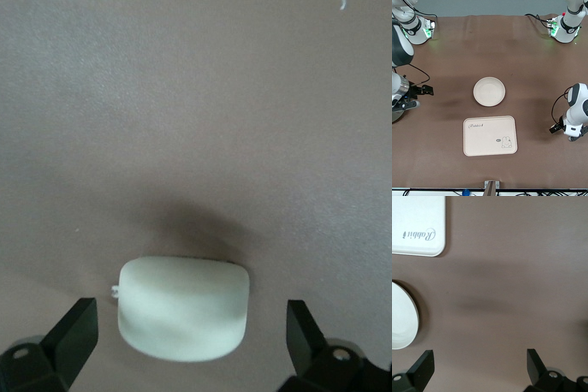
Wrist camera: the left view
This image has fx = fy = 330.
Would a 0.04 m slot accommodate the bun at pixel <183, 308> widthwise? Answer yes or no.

No

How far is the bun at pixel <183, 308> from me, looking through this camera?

Approximately 0.145 m

